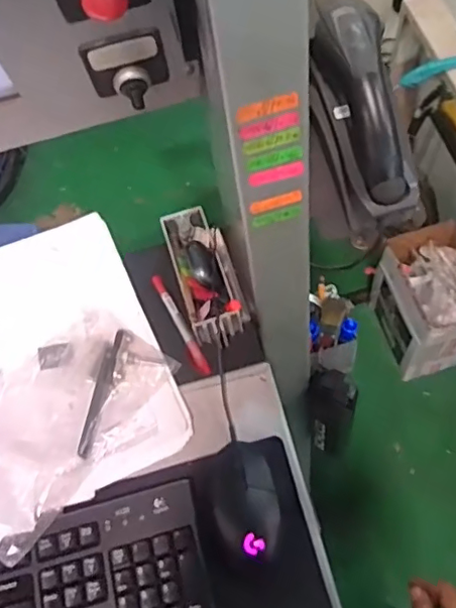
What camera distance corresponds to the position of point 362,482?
1.576 m

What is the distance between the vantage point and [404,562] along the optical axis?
148.9 cm

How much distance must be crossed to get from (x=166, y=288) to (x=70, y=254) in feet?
0.433

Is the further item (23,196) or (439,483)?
(23,196)

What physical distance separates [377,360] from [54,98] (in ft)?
4.440

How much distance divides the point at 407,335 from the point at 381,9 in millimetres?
902

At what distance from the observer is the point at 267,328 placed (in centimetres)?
65.2

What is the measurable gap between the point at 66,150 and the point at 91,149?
0.094 meters

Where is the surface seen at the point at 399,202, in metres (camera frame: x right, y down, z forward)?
(0.142, -0.085, 0.471)

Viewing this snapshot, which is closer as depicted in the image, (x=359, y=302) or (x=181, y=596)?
(x=181, y=596)

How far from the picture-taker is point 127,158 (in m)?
2.269

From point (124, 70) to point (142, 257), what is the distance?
0.964 feet

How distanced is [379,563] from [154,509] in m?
1.123

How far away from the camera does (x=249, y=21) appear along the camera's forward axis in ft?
1.089

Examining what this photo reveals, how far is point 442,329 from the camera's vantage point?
1439 millimetres

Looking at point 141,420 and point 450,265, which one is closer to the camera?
point 141,420

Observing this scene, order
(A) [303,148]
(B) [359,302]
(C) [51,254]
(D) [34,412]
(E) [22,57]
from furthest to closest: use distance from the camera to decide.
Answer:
1. (B) [359,302]
2. (C) [51,254]
3. (D) [34,412]
4. (E) [22,57]
5. (A) [303,148]

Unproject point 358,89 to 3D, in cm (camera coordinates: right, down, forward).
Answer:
(10.5, -17.3, 45.1)

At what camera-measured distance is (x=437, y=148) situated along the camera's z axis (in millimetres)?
1578

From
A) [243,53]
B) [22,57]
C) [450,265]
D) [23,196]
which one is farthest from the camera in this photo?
[23,196]

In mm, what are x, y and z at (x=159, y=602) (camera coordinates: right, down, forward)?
(-58, 258, 527)

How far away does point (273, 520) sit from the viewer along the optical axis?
0.542 metres

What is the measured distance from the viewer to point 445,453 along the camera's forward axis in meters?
1.613
